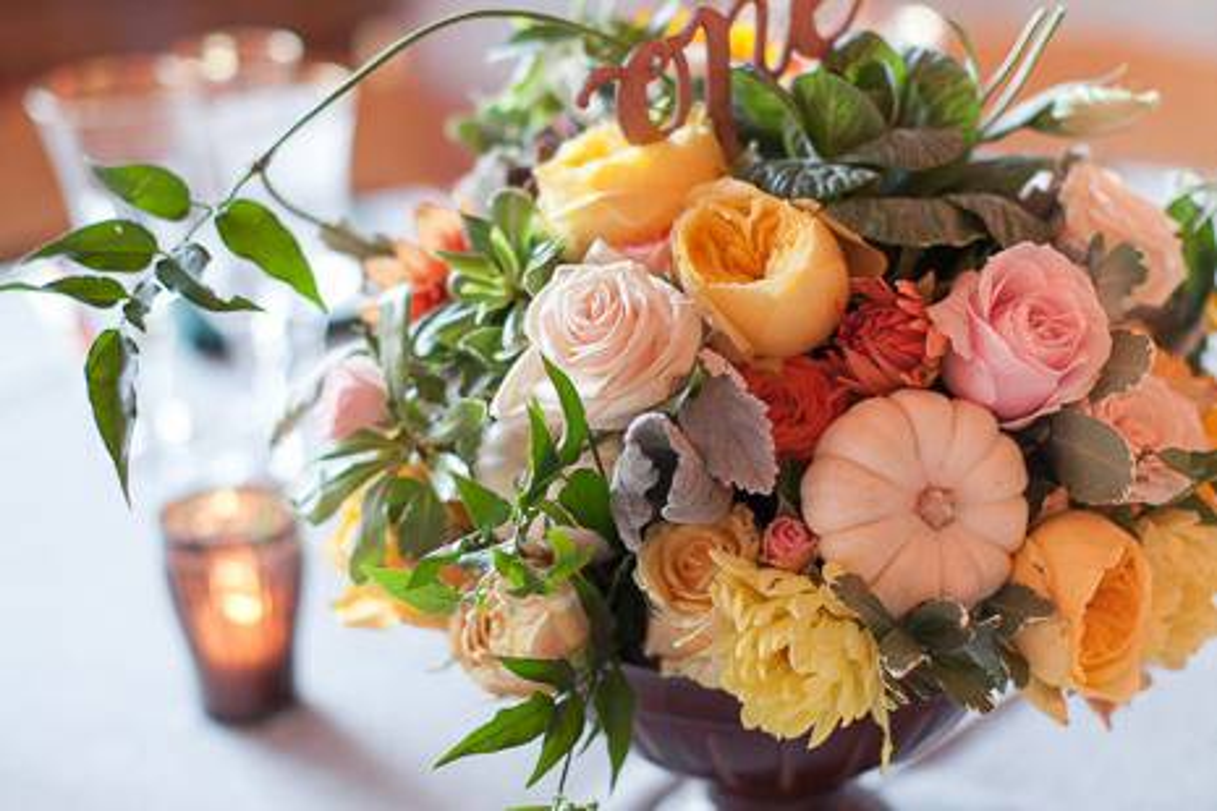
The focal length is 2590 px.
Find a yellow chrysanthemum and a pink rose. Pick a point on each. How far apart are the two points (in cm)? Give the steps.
Yellow chrysanthemum: pixel (794, 655), depth ~ 84.4 cm
Pink rose: pixel (1024, 333), depth ~ 86.0 cm
Offset in the image plane ~ 13.1 cm
Depth offset = 86.0 - 84.4 = 1.6 cm
Straight-line distance = sqrt(offset in the image plane**2 + depth offset**2) = sqrt(13.1**2 + 1.6**2) = 13.2 cm
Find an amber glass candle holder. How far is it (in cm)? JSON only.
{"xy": [236, 595], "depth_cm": 113.6}
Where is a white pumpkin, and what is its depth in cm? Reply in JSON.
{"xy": [917, 498], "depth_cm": 86.3}
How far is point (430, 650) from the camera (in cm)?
121.4
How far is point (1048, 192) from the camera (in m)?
0.952
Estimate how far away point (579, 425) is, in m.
0.845
